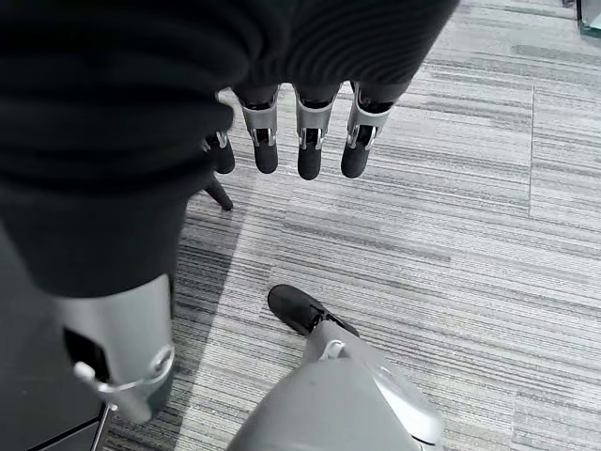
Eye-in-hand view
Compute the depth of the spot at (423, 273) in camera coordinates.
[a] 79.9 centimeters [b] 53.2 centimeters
[b]

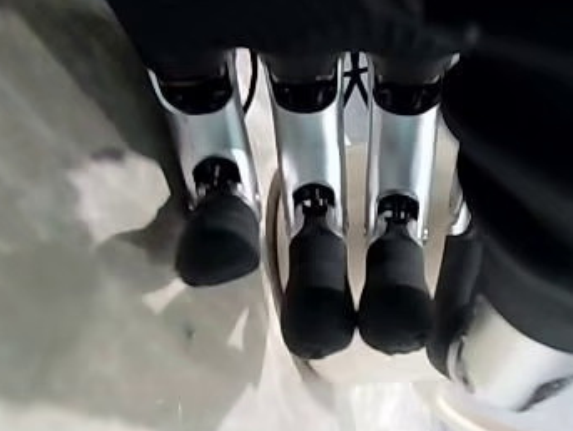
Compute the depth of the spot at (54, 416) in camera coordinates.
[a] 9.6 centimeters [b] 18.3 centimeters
[a]

